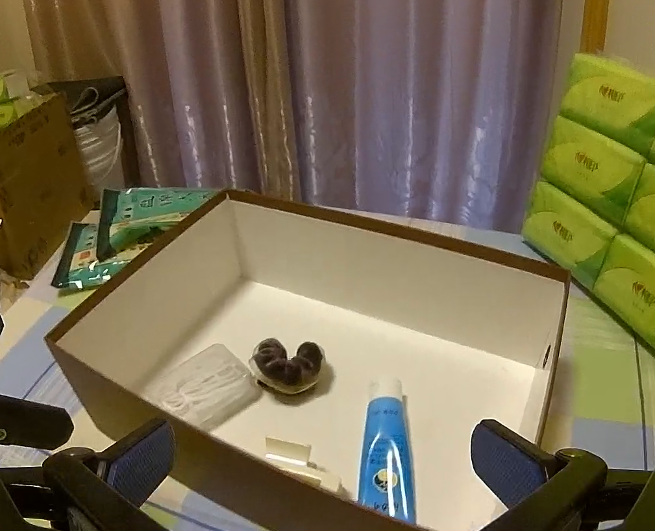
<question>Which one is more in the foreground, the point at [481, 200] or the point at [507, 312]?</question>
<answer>That's the point at [507, 312].</answer>
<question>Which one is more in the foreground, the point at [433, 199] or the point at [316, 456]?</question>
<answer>That's the point at [316, 456].</answer>
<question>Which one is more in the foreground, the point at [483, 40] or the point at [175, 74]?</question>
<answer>That's the point at [483, 40].</answer>
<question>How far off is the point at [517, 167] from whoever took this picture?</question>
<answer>That's 1.37 m.</answer>
